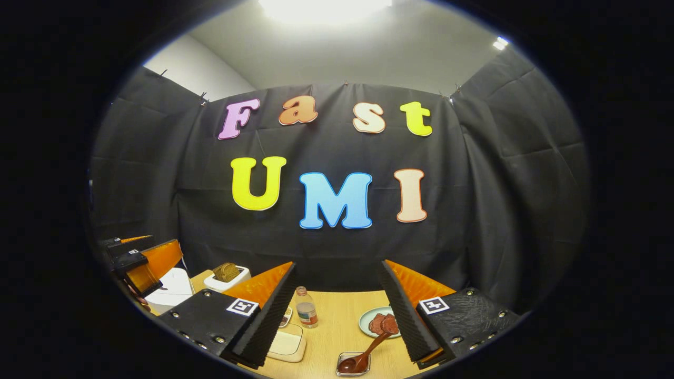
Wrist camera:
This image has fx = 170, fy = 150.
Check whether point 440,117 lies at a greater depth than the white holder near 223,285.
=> yes
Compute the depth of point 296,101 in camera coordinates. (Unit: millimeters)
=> Roughly 913 mm.
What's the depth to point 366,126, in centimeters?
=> 91.7 cm, roughly.
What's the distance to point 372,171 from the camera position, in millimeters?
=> Approximately 870 mm.
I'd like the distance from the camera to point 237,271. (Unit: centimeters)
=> It's about 53.3 cm away.
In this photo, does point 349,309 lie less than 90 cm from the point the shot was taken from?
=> yes
